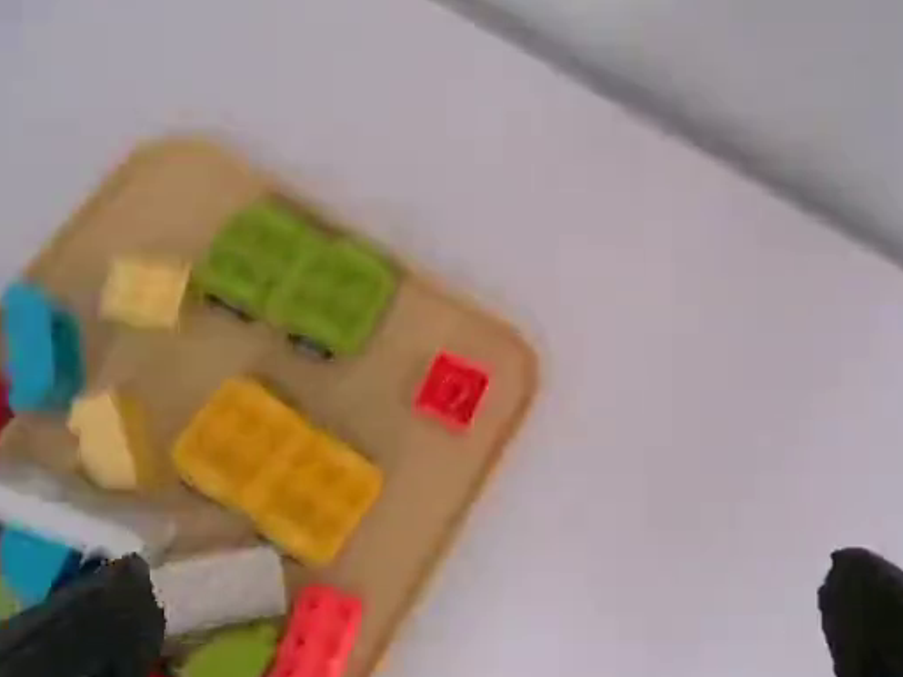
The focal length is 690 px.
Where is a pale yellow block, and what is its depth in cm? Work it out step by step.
Position in the image: (145, 291)
Edges: (103, 287), (183, 296)
Size in the image = sqrt((183 - 103)^2 + (296 - 287)^2) = 81 px
Actual size: about 4.4 cm
Depth = focal length * actual size / size in the image = 690 * 4.4 / 81 = 37.5 cm
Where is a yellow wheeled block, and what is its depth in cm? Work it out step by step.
Position in the image: (277, 471)
Edges: (196, 413), (356, 527)
Size in the image = sqrt((356 - 196)^2 + (527 - 413)^2) = 196 px
Actual size: about 9.9 cm
Depth = focal length * actual size / size in the image = 690 * 9.9 / 196 = 34.9 cm
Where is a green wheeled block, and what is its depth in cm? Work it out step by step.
Position in the image: (298, 277)
Edges: (217, 235), (380, 318)
Size in the image = sqrt((380 - 217)^2 + (318 - 235)^2) = 183 px
Actual size: about 10.3 cm
Depth = focal length * actual size / size in the image = 690 * 10.3 / 183 = 38.8 cm
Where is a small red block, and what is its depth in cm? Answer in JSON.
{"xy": [452, 388], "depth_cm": 37.0}
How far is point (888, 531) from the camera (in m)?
0.39
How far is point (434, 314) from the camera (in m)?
0.40
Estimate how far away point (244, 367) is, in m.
0.38
